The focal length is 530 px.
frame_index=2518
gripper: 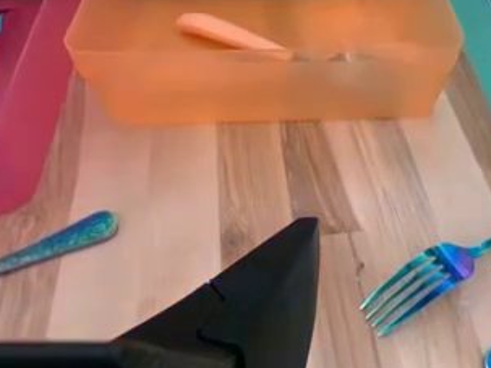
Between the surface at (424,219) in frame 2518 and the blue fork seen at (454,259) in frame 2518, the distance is 1.9in.
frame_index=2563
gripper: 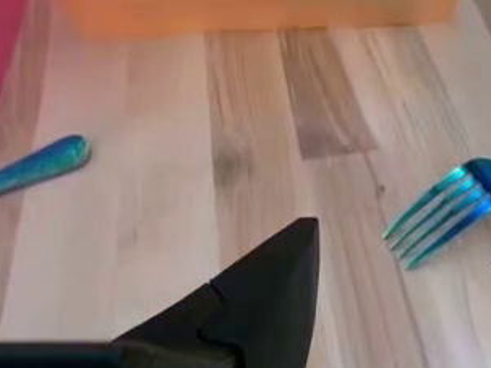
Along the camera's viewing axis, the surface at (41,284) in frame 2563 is 9.7in out.
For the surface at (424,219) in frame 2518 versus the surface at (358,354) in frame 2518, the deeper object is the surface at (424,219) in frame 2518.
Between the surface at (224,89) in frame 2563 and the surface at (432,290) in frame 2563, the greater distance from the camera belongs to the surface at (224,89) in frame 2563.
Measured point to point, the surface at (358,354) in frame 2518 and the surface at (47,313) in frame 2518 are 6.4in apart.
